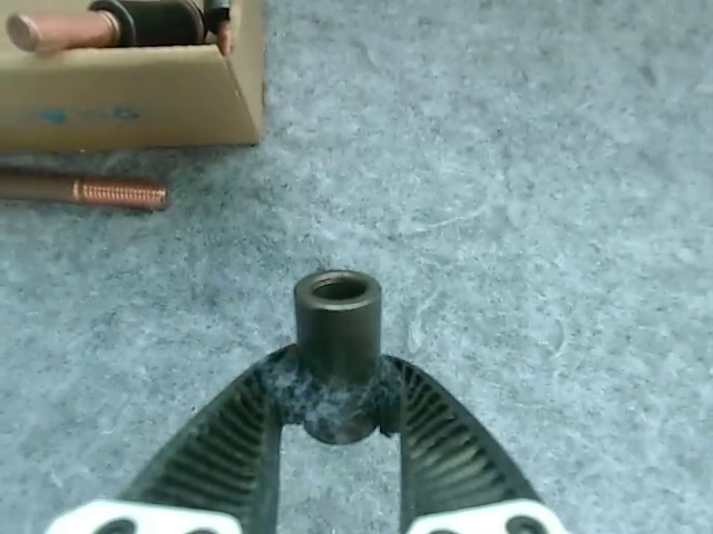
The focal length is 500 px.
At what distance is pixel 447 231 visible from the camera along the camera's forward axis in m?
0.179

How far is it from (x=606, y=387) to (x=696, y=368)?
32 mm

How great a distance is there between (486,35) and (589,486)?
0.166 m

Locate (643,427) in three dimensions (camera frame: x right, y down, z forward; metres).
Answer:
(0.090, 0.053, 0.165)

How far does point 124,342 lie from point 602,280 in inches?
6.53

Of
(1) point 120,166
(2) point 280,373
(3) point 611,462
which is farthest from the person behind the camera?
(1) point 120,166

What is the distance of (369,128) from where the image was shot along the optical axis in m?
0.188

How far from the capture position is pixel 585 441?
0.164 m

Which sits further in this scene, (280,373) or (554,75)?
(554,75)

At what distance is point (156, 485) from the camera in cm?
7.7

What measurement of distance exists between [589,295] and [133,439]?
161mm

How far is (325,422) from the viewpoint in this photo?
99mm

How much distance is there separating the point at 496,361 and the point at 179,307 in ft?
0.360

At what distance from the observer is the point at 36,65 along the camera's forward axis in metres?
0.135

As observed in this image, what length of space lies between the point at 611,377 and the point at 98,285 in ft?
0.584

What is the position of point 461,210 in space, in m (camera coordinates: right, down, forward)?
(0.033, -0.020, 0.181)

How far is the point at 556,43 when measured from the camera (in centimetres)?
19.5

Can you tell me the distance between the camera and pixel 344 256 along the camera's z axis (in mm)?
178

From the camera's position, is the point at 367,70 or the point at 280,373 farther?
the point at 367,70

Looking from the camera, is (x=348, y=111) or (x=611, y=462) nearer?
(x=611, y=462)

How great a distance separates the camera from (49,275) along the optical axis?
17.7 cm

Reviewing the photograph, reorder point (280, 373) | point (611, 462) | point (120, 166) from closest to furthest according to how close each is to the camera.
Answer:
1. point (280, 373)
2. point (611, 462)
3. point (120, 166)

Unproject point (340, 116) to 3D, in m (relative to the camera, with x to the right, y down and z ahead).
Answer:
(-0.011, -0.057, 0.189)
